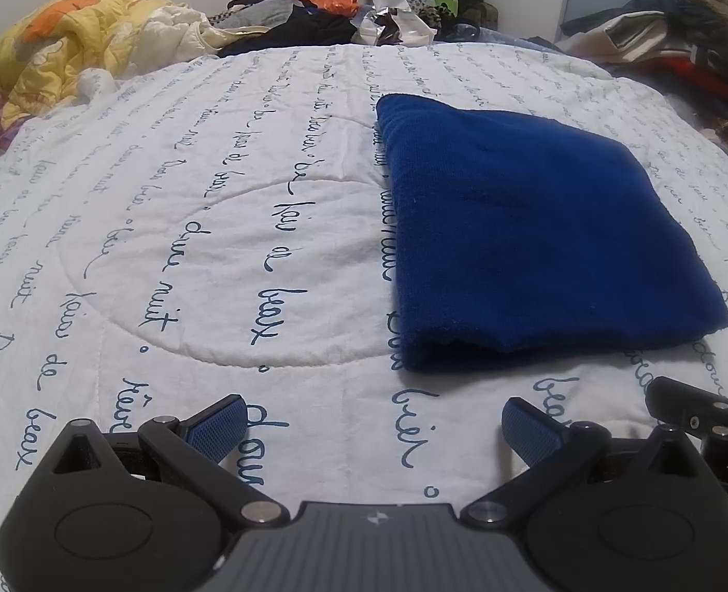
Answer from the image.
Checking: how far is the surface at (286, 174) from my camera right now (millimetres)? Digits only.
281
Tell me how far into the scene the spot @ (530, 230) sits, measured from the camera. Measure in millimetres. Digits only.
192
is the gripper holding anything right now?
no, it's empty
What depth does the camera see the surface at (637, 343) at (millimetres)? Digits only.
166
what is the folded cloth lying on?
the white bedding with writing on it
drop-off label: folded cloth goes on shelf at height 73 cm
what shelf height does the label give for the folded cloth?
73 cm
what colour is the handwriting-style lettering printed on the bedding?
blue
